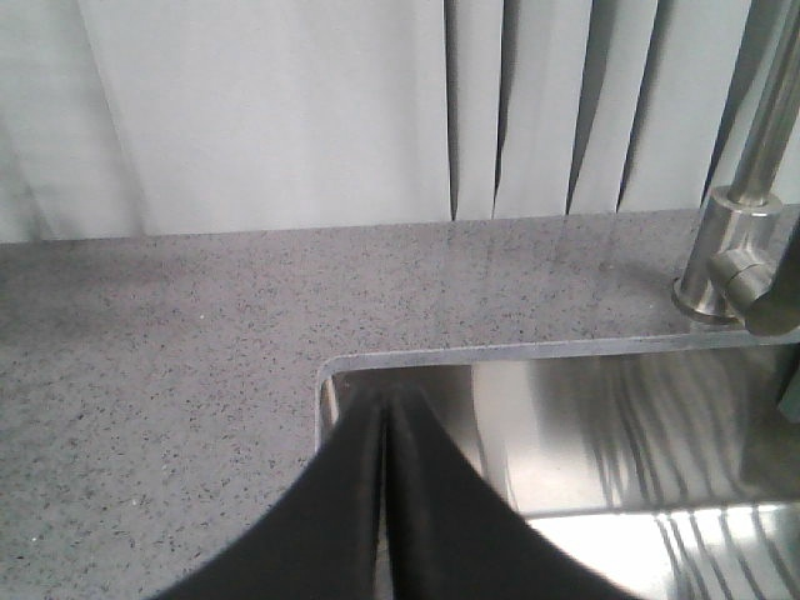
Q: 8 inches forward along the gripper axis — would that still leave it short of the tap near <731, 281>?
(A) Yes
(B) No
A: A
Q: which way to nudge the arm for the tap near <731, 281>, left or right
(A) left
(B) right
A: B
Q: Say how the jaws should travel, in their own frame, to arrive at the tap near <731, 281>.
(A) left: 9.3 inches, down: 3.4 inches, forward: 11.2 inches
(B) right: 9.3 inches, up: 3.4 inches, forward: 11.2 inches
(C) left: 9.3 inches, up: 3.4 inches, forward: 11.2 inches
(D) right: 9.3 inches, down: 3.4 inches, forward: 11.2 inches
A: D
